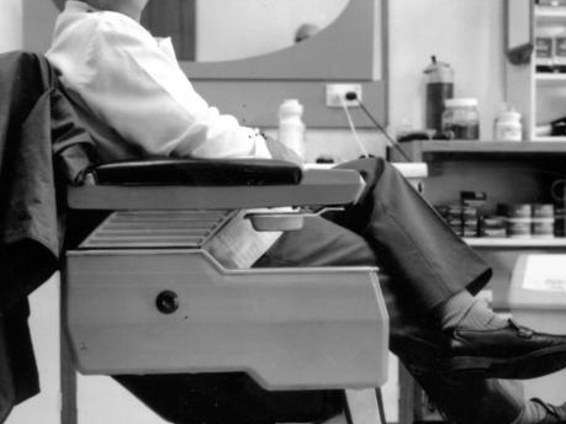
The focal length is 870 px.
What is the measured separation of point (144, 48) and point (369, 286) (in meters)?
0.56

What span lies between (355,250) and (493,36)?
2.57m

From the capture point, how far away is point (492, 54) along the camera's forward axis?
3.84 m

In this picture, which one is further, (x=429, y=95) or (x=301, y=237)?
(x=429, y=95)

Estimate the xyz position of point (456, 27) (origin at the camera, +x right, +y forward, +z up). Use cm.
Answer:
(76, 382, 81)

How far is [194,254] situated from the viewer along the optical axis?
1342mm

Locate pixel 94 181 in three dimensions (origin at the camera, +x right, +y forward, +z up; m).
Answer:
(-0.29, 1.32, 0.05)

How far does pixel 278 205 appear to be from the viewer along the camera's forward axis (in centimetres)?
131

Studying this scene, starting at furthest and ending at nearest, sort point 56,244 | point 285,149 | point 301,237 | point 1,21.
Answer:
point 1,21 > point 285,149 > point 301,237 > point 56,244

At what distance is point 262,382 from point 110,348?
237 mm

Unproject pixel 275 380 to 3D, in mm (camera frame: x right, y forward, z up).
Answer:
(-11, 1338, -257)

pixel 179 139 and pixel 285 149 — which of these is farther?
pixel 285 149

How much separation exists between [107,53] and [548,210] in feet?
8.05

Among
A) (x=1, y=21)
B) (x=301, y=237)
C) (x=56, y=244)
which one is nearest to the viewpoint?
(x=56, y=244)

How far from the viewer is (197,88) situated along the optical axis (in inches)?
141

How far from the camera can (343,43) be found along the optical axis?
12.0 ft

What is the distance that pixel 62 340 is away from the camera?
2.92m

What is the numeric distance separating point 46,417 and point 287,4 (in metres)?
1.90

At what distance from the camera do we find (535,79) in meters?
3.68

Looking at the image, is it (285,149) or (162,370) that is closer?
(162,370)

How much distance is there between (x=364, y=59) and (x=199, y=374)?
243 centimetres

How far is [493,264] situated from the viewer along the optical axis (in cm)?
375

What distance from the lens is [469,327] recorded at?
1588 millimetres
